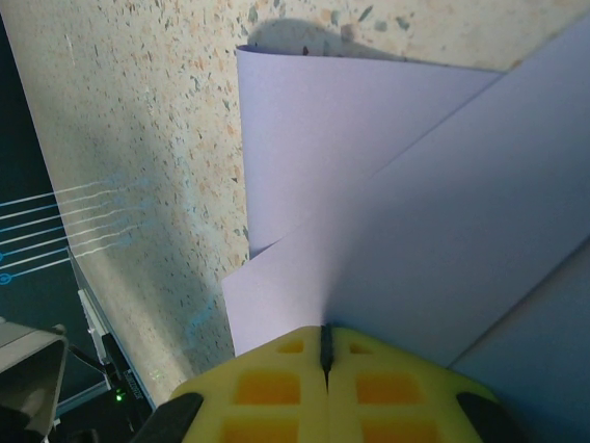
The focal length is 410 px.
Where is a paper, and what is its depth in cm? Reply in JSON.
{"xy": [429, 251], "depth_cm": 6.5}
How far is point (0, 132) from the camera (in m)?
0.50
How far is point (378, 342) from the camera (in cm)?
8.0
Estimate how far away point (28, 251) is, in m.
0.58
